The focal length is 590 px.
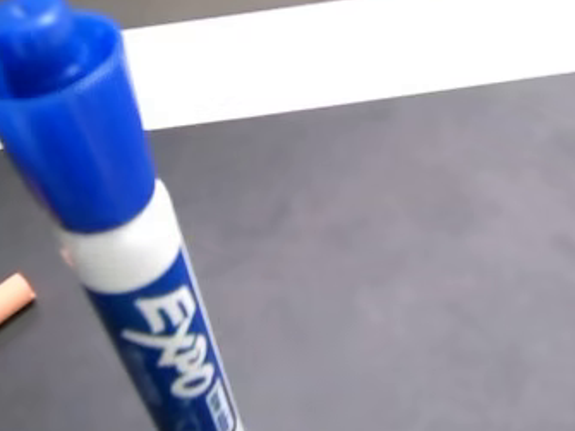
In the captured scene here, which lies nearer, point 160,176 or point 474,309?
point 474,309

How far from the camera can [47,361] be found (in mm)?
170

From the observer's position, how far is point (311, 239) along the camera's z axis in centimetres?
19.3

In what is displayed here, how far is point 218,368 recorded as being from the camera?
118 millimetres

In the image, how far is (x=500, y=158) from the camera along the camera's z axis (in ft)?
0.687

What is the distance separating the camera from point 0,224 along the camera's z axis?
0.677 ft

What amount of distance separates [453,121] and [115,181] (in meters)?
0.173

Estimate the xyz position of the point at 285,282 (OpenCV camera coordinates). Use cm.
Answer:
(-0.1, 2.0, 18.3)

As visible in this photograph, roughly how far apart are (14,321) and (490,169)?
0.531 ft

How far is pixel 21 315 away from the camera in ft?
0.594

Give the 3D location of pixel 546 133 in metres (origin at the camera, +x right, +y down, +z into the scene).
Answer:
(0.091, -0.029, 0.216)

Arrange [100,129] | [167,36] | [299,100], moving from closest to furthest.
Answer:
1. [100,129]
2. [299,100]
3. [167,36]

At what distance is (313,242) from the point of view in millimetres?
192

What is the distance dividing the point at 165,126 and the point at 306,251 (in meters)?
0.085

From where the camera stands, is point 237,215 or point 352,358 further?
point 237,215

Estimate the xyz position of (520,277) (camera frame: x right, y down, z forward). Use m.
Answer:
(0.067, 0.018, 0.179)

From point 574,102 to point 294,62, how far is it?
10.9cm

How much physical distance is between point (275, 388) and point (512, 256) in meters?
0.081

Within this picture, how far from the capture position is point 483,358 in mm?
164

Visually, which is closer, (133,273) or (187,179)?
(133,273)

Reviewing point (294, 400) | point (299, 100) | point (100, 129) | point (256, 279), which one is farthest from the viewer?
point (299, 100)

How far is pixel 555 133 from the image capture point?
0.216 meters

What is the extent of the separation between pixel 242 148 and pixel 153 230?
0.462 feet
